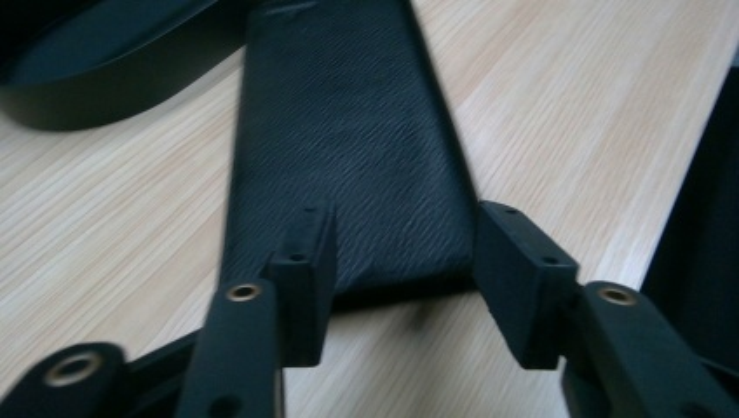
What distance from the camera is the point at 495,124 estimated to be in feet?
0.561

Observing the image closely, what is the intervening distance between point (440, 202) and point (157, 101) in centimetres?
17.0

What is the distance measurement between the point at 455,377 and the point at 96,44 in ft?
0.972

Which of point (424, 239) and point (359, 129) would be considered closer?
point (424, 239)

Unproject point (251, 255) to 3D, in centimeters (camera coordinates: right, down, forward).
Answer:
(-3.8, 1.5, 12.3)

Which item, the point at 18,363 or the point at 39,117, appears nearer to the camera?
the point at 18,363

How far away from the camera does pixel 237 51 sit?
8.98 inches

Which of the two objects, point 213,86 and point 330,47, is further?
point 213,86

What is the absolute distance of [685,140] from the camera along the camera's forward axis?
0.153 m

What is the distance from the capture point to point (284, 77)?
18.4 centimetres

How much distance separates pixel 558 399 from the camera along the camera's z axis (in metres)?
0.110

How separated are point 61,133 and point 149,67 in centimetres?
6.4

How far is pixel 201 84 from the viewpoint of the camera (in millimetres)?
215

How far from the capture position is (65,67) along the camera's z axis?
0.240 m

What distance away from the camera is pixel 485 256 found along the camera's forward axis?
0.300 feet

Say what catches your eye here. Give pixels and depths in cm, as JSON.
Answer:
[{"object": "black leather wallet", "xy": [349, 148], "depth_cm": 15.5}]

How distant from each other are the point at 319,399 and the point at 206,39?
0.195 metres

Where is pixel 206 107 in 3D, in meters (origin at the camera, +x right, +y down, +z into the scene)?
(-0.088, -0.055, 0.204)
